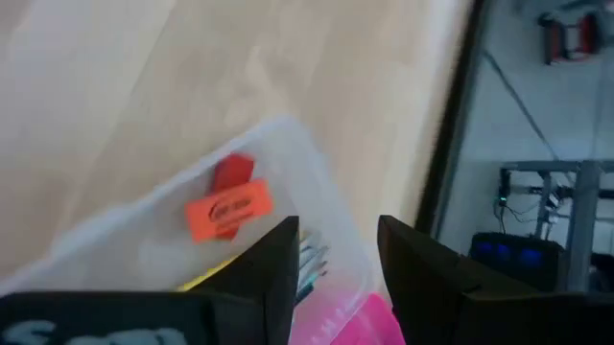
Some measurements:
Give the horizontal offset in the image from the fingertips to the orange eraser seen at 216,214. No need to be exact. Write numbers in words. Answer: Left two inches.
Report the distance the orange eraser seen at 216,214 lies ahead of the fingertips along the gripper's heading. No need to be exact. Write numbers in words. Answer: Two inches.
